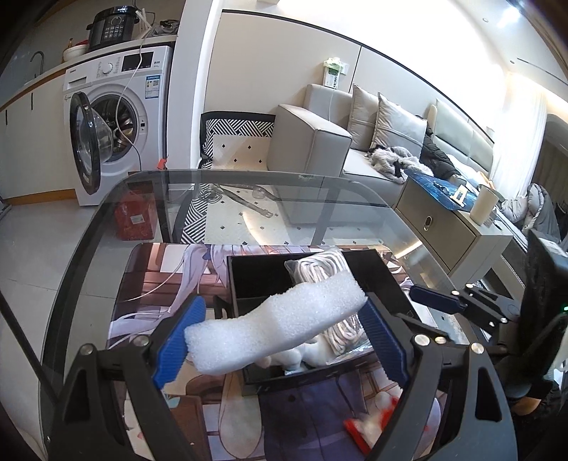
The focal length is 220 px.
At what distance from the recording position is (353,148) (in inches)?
53.68

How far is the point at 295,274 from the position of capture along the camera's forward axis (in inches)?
7.97

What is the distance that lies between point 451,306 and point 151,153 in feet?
3.79

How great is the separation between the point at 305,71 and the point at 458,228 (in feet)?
4.50

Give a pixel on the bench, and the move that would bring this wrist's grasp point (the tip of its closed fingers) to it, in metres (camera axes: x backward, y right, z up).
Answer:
[107, 216], offset (-0.176, -0.325, 0.071)

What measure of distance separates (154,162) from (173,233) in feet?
2.65

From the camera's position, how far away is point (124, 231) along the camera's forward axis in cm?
28.9

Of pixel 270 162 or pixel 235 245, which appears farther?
pixel 270 162

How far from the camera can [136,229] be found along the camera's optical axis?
11.82 inches

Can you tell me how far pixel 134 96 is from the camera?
0.65 m

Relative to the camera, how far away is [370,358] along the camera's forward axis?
16.7 cm

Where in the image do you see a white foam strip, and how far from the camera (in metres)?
[275,325], 0.090 metres

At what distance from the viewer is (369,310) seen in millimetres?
101

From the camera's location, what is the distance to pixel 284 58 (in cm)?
112.6

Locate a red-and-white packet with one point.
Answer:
[370,423]

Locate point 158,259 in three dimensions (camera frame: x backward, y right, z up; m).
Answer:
(-0.264, -0.170, -0.033)

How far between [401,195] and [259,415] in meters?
0.97

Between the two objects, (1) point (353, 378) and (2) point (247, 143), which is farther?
(2) point (247, 143)

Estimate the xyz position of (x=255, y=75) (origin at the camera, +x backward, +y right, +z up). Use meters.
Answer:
(-1.180, -0.187, 1.088)

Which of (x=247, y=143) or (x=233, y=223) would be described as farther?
(x=247, y=143)
